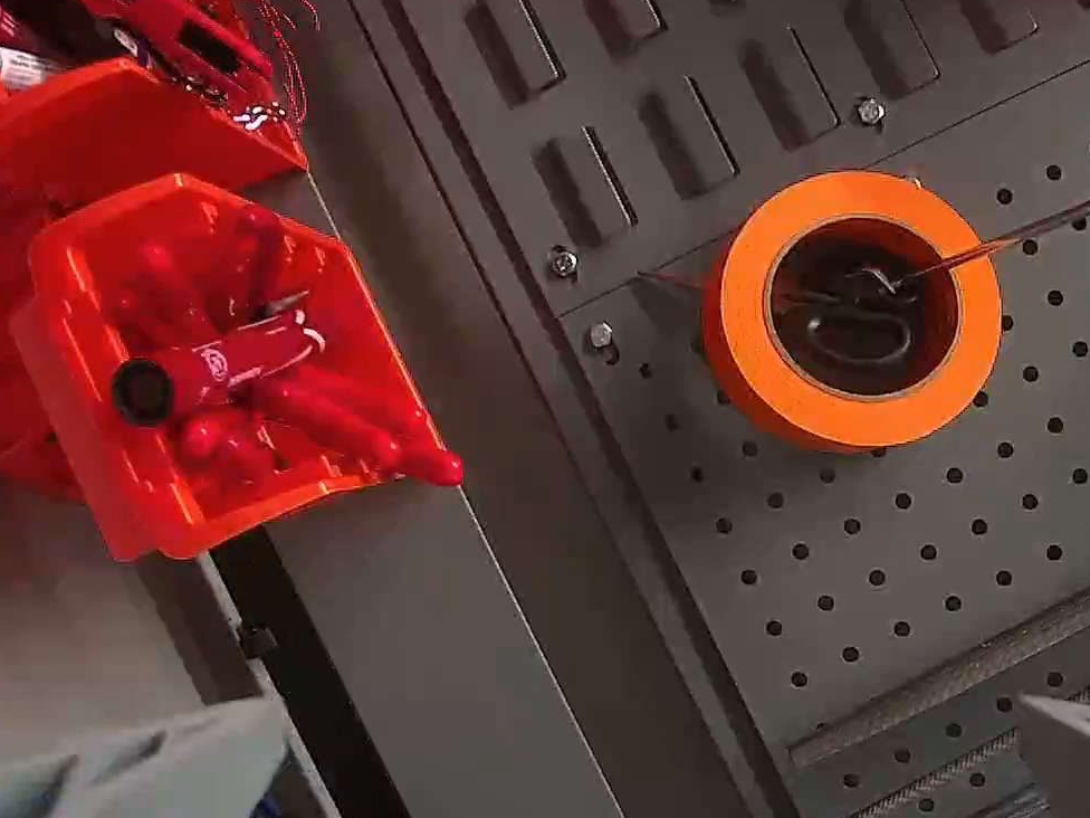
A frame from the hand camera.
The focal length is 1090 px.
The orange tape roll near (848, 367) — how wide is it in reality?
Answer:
4.9in
